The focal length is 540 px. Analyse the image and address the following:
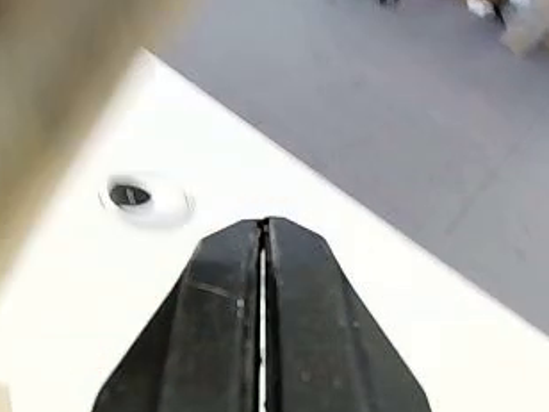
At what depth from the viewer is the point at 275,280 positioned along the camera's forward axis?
0.238 feet

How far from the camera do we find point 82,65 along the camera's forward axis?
0.058m

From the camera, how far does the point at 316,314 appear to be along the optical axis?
0.068 m

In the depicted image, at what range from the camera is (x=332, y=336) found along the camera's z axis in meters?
0.065

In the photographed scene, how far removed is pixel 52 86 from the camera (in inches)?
2.32

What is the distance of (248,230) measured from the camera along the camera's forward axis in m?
0.087

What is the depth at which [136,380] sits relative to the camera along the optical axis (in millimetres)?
63
